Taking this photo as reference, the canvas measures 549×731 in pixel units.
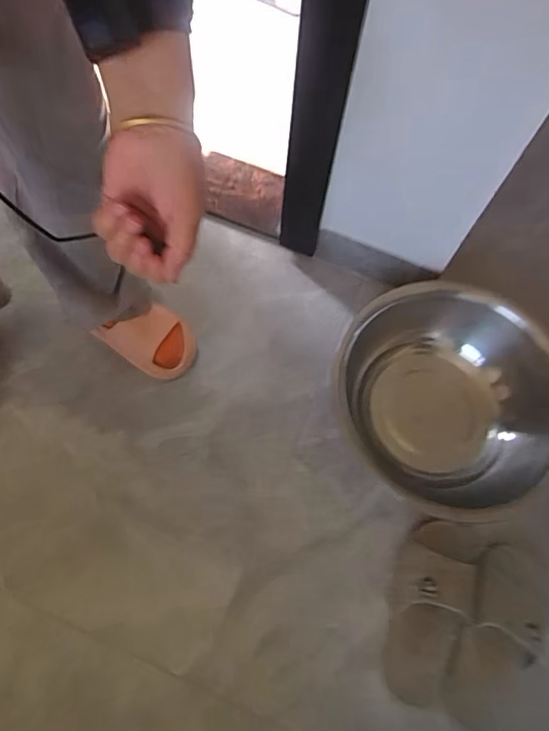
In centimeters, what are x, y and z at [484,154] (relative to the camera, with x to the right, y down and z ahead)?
(27.2, -27.4, 59.9)

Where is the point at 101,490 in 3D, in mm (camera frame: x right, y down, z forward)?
(-282, 204, 753)

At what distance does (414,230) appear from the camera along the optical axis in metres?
0.780

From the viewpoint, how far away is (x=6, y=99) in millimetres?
446

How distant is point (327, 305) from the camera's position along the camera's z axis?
883 mm

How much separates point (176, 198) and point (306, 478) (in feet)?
1.824

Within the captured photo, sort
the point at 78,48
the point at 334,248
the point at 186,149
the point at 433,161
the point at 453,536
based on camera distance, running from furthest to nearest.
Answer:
the point at 334,248
the point at 453,536
the point at 433,161
the point at 78,48
the point at 186,149

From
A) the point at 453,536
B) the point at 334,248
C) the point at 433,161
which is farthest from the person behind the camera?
the point at 334,248

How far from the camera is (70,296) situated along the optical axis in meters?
0.693

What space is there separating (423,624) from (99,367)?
66.3cm

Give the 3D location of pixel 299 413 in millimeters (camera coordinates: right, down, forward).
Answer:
(43, 83, 804)

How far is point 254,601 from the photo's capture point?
0.701m

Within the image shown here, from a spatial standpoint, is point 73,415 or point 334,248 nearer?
point 73,415

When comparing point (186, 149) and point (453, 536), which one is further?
point (453, 536)

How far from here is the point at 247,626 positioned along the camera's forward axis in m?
0.686

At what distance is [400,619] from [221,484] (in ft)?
1.110

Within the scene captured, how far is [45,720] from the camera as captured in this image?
2.064 feet

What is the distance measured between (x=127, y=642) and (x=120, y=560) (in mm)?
113

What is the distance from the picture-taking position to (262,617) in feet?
2.271

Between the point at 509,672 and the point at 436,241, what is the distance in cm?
65.7

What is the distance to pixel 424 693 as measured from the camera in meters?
0.659

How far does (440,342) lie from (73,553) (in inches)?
26.87

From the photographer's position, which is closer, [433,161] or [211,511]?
[433,161]
